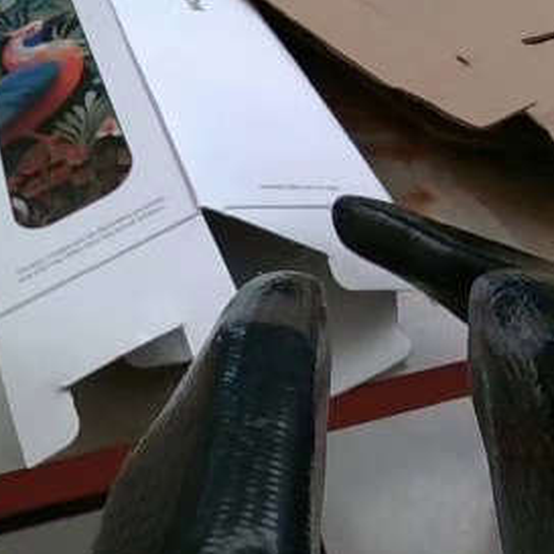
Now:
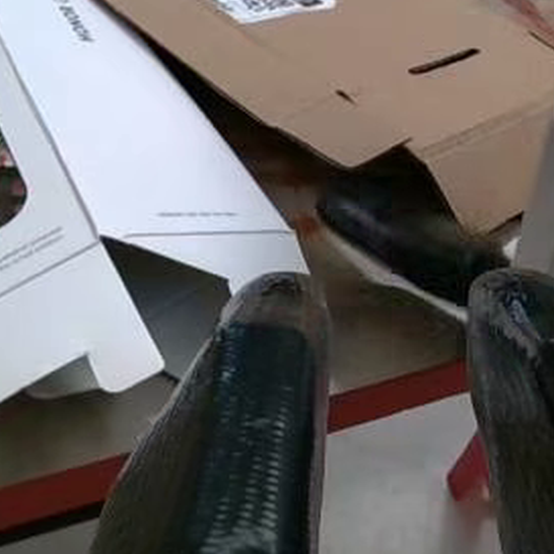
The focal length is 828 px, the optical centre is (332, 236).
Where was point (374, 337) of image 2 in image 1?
hidden
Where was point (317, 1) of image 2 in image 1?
out of view
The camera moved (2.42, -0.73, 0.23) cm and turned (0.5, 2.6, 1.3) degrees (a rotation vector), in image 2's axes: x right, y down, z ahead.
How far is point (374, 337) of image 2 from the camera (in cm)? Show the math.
Match in image 1: hidden, so can't triangulate
Depth by eye: about 22.5 cm
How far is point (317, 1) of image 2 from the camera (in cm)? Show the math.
Match in image 1: out of view, so can't triangulate
Depth by eye: about 33.1 cm
